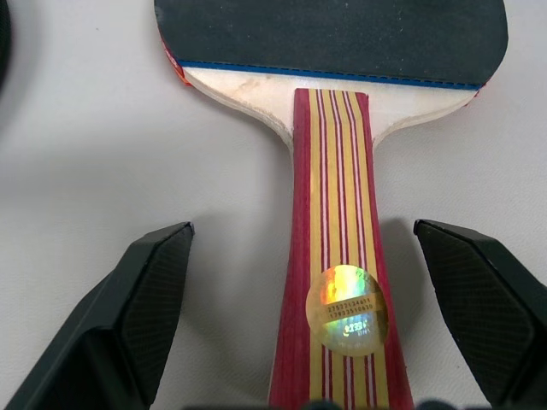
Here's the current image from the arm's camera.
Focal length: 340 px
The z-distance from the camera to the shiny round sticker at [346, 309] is 78 mm.
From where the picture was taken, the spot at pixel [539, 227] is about 118 mm away.
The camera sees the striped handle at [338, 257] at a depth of 83 mm.
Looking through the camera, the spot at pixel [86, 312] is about 60 mm away.
